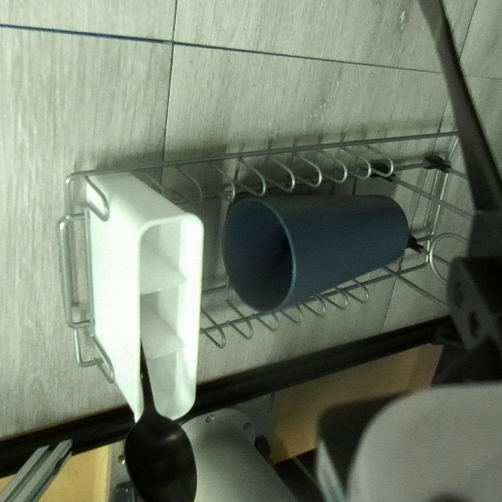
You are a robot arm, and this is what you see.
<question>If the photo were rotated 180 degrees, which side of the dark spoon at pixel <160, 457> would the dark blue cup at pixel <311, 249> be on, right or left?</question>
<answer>Left</answer>
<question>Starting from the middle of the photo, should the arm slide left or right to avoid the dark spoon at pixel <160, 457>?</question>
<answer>Right</answer>
